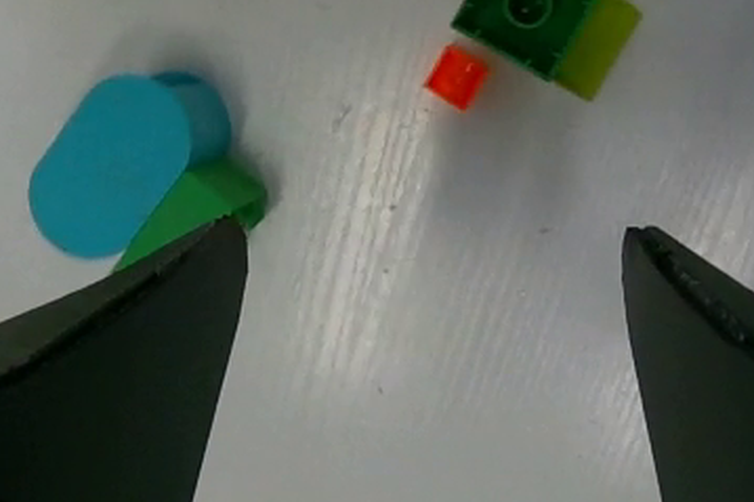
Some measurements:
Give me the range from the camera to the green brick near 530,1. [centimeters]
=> approximately 22.9 centimeters
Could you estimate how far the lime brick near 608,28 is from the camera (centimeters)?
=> approximately 25.3 centimeters
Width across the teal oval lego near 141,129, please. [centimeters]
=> approximately 3.9 centimeters
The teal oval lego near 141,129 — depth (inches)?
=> approximately 9.8 inches
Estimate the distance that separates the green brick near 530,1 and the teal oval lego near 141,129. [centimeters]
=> approximately 12.3 centimeters
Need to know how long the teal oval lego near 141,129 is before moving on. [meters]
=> approximately 0.068 meters
